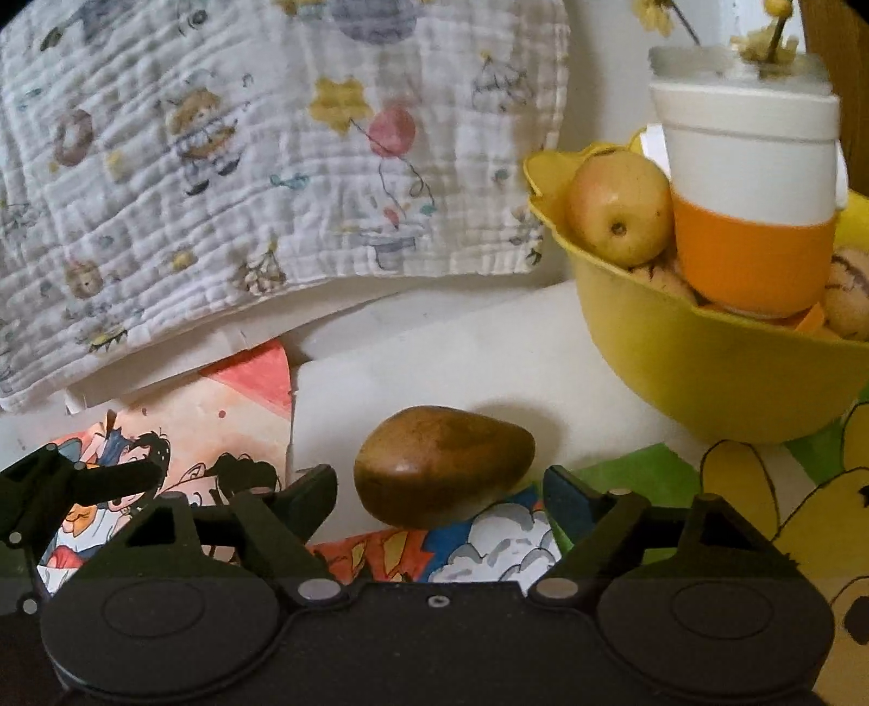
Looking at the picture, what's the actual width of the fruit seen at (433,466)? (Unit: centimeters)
4.7 centimeters.
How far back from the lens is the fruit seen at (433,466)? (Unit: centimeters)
14.7 centimeters.
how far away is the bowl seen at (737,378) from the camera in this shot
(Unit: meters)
0.109 meters.
